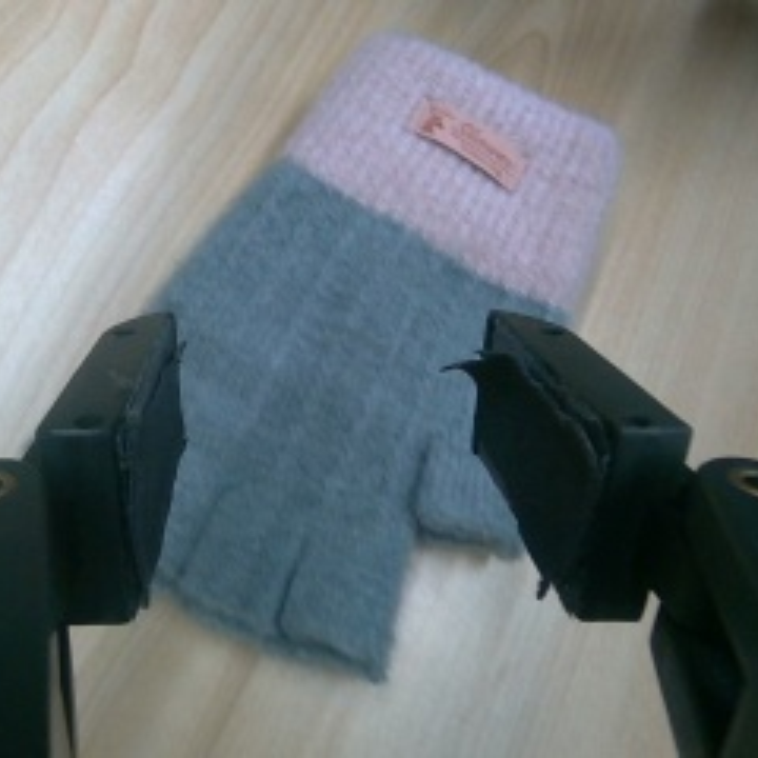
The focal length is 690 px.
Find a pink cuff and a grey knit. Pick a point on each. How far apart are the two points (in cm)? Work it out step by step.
Pink cuff: at (519, 232), depth ≈ 19.4 cm
Grey knit: at (326, 311), depth ≈ 18.2 cm
Gap across the image ≈ 6.0 cm
Depth gap = 19.4 − 18.2 = 1.2 cm
Straight-line distance = √(gap across the image² + depth gap²) = √(6.0² + 1.2²) = 6.1 cm
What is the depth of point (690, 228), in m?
0.224
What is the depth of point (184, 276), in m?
0.181
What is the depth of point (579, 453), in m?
0.083
